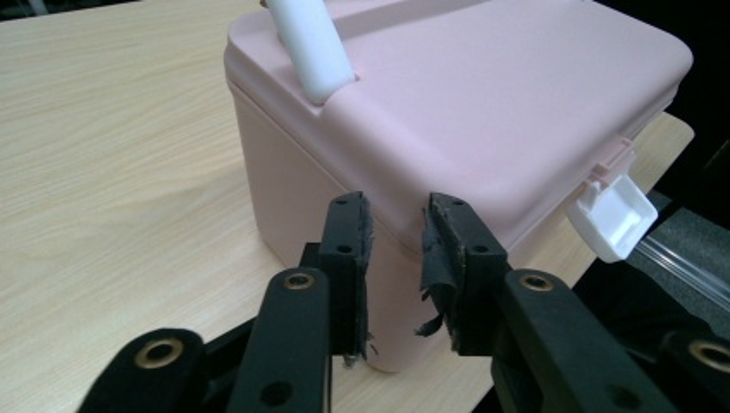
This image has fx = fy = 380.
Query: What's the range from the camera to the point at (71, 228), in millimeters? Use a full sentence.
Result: The estimated depth of the point at (71, 228) from the camera is 255 mm.
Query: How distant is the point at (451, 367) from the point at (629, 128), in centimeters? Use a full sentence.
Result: The direct distance between the point at (629, 128) and the point at (451, 367) works out to 15.9 cm.
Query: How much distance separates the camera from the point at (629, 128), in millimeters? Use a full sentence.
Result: Looking through the camera, the point at (629, 128) is about 173 mm away.
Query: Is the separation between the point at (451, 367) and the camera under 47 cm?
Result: Yep
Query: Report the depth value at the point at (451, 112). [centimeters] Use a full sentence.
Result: In camera coordinates, the point at (451, 112) has a depth of 13.6 cm.
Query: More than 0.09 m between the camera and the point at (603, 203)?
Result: Yep
